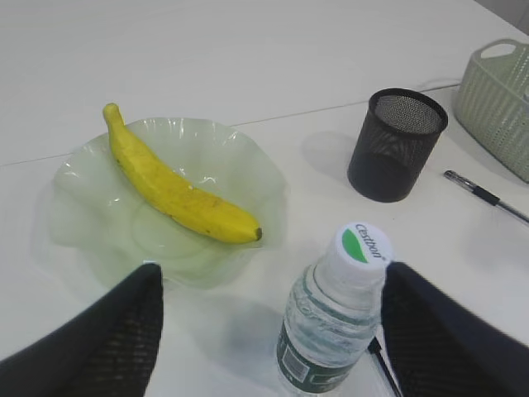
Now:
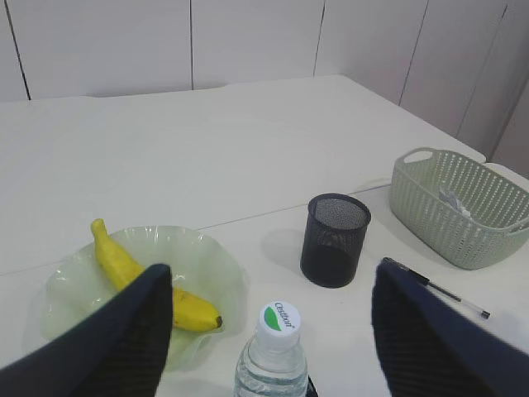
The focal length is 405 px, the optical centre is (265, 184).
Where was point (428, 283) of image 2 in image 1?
[498, 202]
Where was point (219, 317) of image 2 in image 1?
[259, 229]
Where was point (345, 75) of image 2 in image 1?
out of view
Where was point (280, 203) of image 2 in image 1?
[323, 101]
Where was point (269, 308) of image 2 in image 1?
[347, 231]
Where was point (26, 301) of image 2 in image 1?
[34, 196]
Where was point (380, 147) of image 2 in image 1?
[441, 41]
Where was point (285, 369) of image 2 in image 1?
[361, 306]
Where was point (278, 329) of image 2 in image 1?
[363, 260]
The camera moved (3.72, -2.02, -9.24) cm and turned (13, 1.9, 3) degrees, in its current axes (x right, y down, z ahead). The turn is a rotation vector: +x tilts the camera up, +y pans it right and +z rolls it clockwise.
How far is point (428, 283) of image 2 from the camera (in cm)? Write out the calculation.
Match in image 1: (498, 202)
Lens distortion: small
Without the rotation = (498, 202) rotated by (-13, -1.9, -3) degrees = (491, 283)
Disparity in x = 491 - 428 = 63 px
Pixels from centre = 491 - 265 = 226 px
Depth = (focal length * move right - pixels from centre * move ahead) / disparity = (405 * 3.72 - 226 * (-9.24)) / 63 = (1506.6 - (-2088.24)) / 63 = 3594.84 / 63 = 57.1 cm
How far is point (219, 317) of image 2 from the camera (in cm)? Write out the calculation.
Match in image 1: (259, 229)
Lens distortion: small
Without the rotation = (259, 229) rotated by (-13, -1.9, -3) degrees = (250, 327)
Disparity in x = 250 - 219 = 31 px
Pixels from centre = 250 - 265 = -15 px
Depth = (focal length * move right - pixels from centre * move ahead) / disparity = (405 * 3.72 - (-15) * (-9.24)) / 31 = (1506.6 - 138.6) / 31 = 1368 / 31 = 44.1 cm
